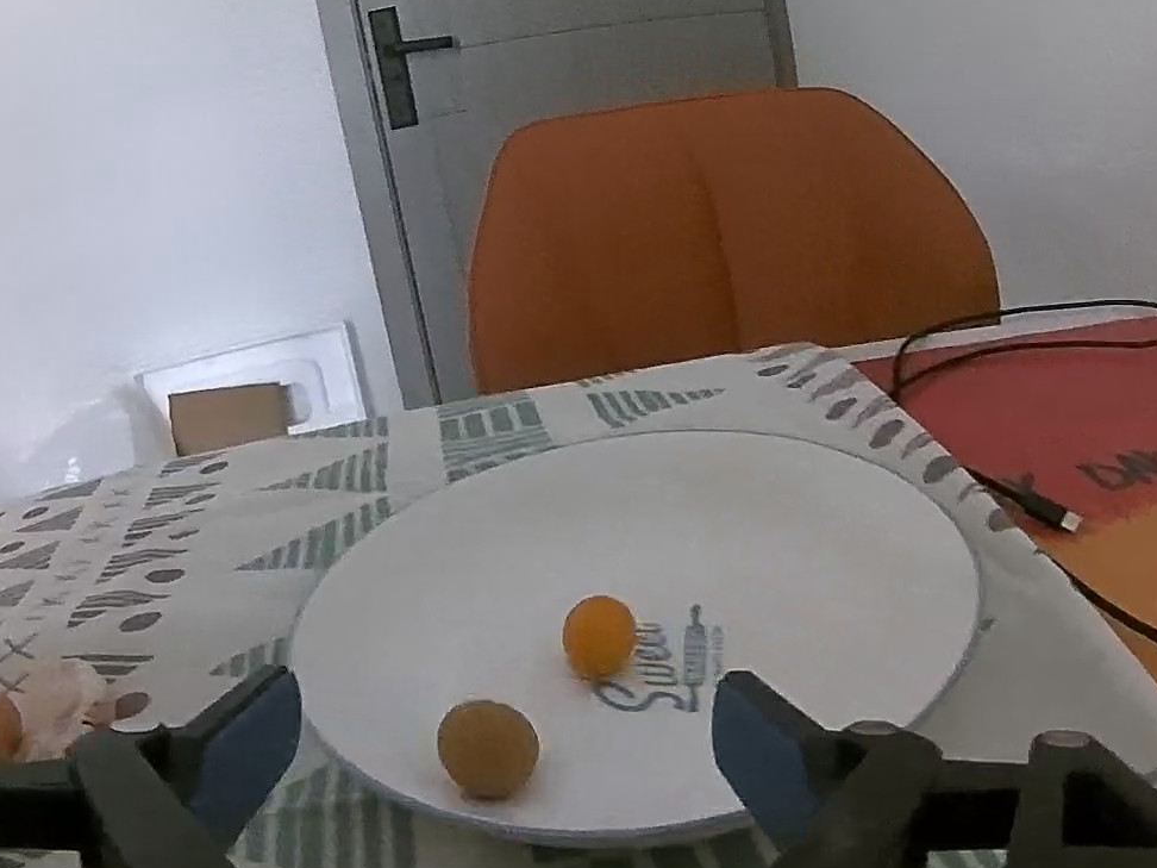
<question>Point to a white plate, then give the depth in cm. Not visible? Then just say "N/A".</question>
<answer>(835, 542), 28.9 centimeters</answer>
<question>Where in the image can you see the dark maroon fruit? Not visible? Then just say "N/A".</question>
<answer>N/A</answer>
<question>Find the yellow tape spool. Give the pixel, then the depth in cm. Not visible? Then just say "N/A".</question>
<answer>N/A</answer>
